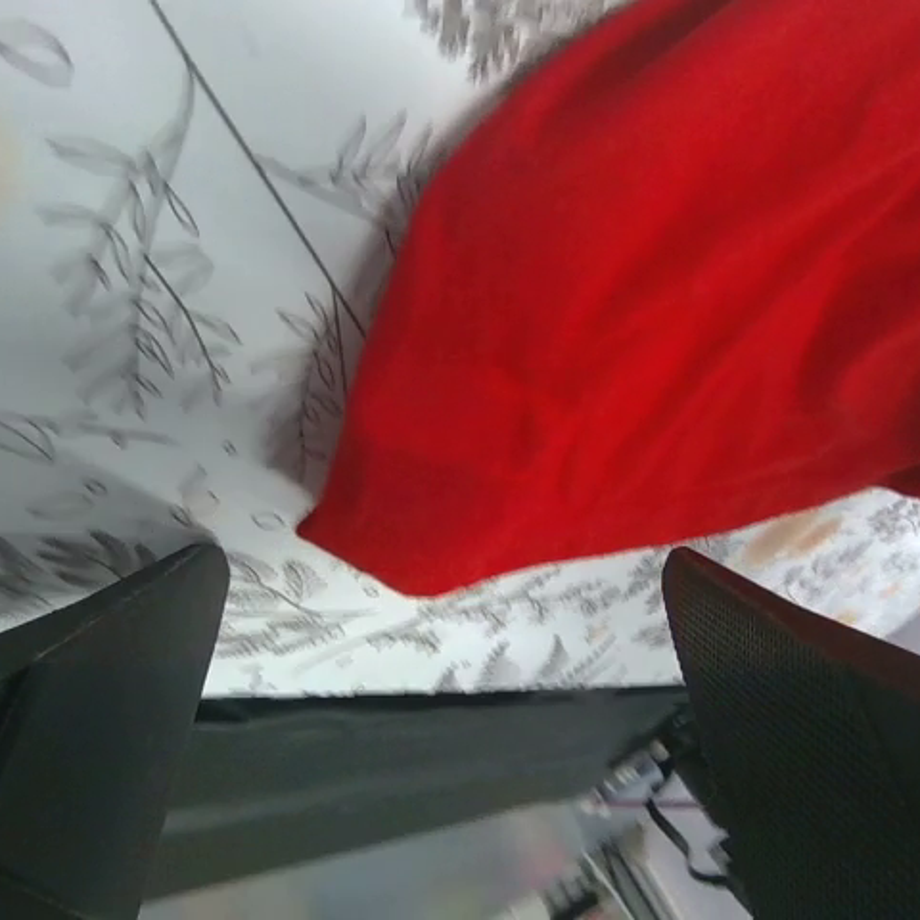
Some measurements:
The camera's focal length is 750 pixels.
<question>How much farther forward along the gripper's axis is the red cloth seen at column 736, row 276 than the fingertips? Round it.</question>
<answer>5 centimeters</answer>
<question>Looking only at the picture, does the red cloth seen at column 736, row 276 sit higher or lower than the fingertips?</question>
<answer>higher</answer>
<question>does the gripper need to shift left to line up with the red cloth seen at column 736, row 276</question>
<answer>no</answer>
